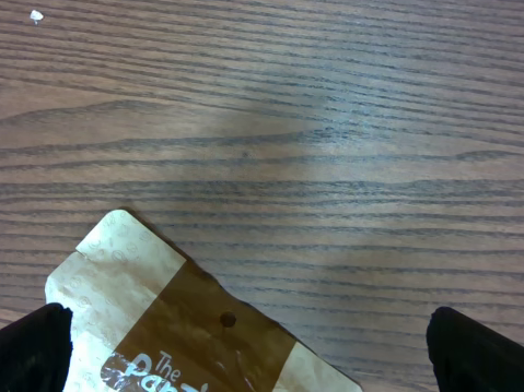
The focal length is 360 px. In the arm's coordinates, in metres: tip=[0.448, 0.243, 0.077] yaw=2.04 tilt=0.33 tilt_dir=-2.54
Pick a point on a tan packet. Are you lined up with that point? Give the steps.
Tan packet: at (170, 337)
Where the gripper would land: (265, 248)
Error right in the picture ≈ -0.042 m
Error up in the picture ≈ -0.036 m
Picture right, in the arm's axes = (cos(yaw), sin(yaw)) = (cos(2.04), sin(2.04)) = (-0.452, 0.892)
Picture up, in the arm's axes = (-sin(yaw), cos(yaw)) = (-0.892, -0.452)
Move = error right * picture right + error up * picture up = -0.042 * (-0.452, 0.892) + (-0.036) * (-0.892, -0.452) = (0.051, -0.021) m
New position = tip + move = (0.448, 0.243) + (0.051, -0.021) = (0.499, 0.222) m
Length of the move = sqrt(0.051^2 + (-0.021)^2) = 0.055 m
Lined up (within 0.02 m)? 0.055 >= 0.02, so no
